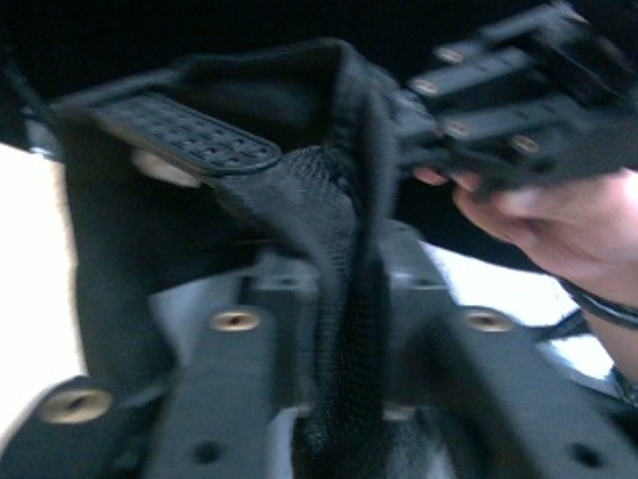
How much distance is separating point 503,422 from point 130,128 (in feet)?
0.321

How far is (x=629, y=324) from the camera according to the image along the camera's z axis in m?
0.246

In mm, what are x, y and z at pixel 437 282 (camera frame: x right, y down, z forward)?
(22, 8, 81)

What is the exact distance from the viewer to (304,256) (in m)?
0.089

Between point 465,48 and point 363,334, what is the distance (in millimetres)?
135

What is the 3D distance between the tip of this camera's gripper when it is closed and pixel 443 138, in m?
0.067

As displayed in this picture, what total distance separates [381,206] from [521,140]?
0.249ft

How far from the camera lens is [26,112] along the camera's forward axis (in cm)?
134.1

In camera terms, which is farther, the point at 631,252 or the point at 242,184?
the point at 631,252

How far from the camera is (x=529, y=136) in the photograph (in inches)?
5.76

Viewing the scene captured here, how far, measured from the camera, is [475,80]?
6.17 inches

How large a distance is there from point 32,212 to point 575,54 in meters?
0.457

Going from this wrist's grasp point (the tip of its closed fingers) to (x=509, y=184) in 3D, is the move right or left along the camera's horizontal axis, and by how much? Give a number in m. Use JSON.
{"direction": "right", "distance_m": 0.066}

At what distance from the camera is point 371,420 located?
8.8cm

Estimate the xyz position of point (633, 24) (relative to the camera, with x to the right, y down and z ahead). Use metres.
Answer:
(0.102, -0.070, 0.146)

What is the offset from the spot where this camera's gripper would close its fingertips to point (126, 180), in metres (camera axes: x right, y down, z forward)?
(-0.064, -0.025, 0.018)

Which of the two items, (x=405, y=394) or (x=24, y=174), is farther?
(x=24, y=174)

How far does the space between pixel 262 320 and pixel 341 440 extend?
1.45 inches

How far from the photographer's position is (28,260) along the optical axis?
36.7cm

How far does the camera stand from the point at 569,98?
15.2cm

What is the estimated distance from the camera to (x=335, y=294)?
0.090 meters

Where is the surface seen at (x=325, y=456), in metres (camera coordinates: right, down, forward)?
(0.001, 0.046, 0.091)

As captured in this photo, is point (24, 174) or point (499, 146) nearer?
point (499, 146)

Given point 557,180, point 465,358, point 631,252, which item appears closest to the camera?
point 465,358

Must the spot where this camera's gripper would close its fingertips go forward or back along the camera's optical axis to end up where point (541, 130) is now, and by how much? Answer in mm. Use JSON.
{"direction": "forward", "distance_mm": 33}

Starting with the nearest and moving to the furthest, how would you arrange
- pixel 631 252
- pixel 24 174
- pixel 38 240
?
pixel 631 252 → pixel 38 240 → pixel 24 174

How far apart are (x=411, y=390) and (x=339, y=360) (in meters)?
0.017
